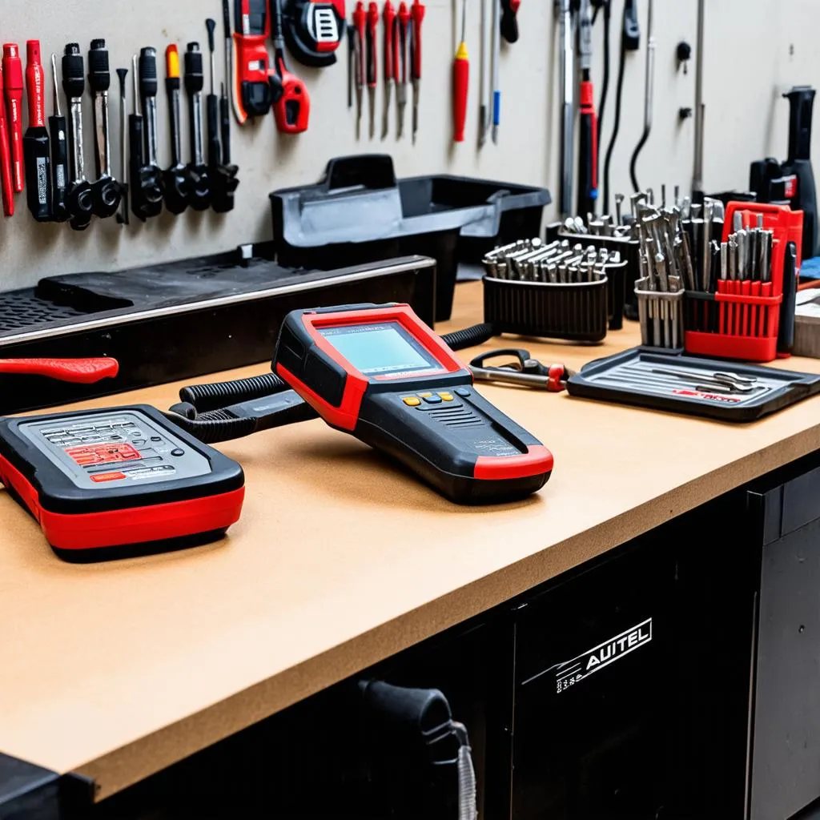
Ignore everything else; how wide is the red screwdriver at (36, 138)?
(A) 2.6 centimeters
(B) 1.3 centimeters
(A)
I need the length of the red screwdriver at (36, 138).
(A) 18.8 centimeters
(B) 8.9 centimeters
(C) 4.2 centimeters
(A)
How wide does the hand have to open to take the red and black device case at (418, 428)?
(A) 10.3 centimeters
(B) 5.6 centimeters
(A)
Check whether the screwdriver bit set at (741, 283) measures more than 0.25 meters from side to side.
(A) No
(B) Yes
(A)
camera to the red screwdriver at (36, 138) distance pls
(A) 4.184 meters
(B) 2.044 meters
(B)
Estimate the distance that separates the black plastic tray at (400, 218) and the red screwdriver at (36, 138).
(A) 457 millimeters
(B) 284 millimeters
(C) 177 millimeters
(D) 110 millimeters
(A)
